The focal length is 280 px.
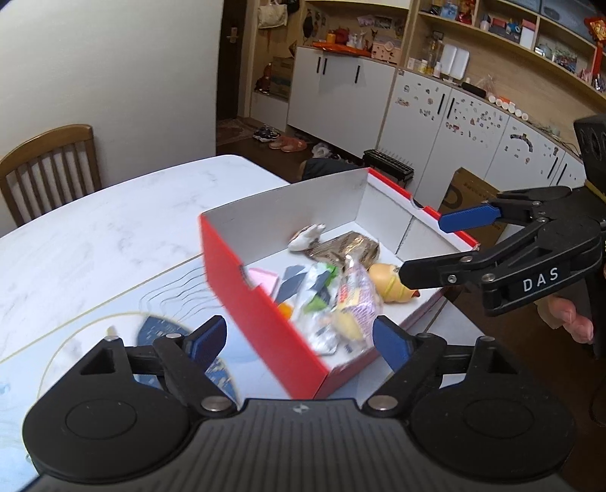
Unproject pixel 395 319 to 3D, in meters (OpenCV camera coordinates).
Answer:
(0.123, 0.087, 0.346)

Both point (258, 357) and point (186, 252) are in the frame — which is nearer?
point (258, 357)

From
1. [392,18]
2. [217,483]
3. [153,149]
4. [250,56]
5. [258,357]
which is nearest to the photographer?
[217,483]

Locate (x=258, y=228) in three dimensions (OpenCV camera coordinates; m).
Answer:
(-0.053, -0.031, 0.354)

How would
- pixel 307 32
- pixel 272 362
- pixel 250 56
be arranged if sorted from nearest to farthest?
pixel 272 362
pixel 307 32
pixel 250 56

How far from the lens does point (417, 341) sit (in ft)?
0.322

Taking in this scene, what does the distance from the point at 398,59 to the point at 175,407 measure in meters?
2.169

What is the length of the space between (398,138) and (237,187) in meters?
1.649

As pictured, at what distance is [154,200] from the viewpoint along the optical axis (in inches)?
18.50

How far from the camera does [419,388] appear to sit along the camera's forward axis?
0.214 ft

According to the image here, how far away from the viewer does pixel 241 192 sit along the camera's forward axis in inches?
20.54

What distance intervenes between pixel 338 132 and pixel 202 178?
74.09 inches

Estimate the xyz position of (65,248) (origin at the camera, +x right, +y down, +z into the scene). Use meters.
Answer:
(-0.387, -0.007, 0.349)

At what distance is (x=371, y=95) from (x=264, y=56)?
1466 mm

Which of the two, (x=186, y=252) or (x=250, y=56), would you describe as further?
(x=250, y=56)

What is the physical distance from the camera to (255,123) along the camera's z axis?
110.99 inches

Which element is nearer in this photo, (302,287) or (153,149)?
(302,287)

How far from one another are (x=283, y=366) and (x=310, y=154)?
2.443 metres

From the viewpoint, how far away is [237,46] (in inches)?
92.97

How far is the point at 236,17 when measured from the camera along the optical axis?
2.104 m

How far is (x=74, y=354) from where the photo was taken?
23.8 cm

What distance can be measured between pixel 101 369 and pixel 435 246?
0.401 metres

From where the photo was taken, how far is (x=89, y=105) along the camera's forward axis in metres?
0.741
